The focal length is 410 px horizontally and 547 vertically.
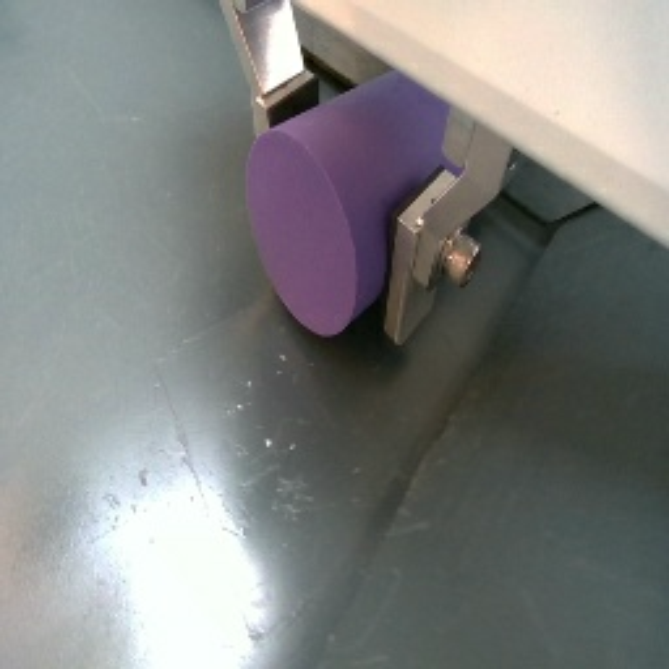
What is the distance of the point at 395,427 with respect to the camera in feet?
0.44

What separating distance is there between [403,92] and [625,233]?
0.09 m

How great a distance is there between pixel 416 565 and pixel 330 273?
0.06 metres

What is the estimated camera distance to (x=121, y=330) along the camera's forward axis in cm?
14.0

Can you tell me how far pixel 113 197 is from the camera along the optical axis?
0.547ft

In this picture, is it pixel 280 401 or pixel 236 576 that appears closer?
pixel 236 576

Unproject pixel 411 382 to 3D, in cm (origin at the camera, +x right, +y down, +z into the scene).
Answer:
(3.0, 1.3, 14.3)

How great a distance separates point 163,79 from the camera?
20.5 centimetres

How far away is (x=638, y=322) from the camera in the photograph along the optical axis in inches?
4.48

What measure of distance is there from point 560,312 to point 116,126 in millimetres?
193

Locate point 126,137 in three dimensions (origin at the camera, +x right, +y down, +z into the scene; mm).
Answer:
(-91, -67, 183)

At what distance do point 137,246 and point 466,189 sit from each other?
12.2 centimetres

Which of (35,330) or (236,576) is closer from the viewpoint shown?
(236,576)

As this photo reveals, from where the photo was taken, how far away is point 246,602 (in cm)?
10.8

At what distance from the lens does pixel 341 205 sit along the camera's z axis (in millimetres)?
103

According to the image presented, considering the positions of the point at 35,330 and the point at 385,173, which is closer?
the point at 385,173

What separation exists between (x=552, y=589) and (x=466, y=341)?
82 mm

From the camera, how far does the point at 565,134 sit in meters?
0.07

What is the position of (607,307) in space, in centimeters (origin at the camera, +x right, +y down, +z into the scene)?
(8.6, -0.6, 12.4)

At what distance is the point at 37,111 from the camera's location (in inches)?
7.28

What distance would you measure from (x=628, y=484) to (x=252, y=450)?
0.316 ft
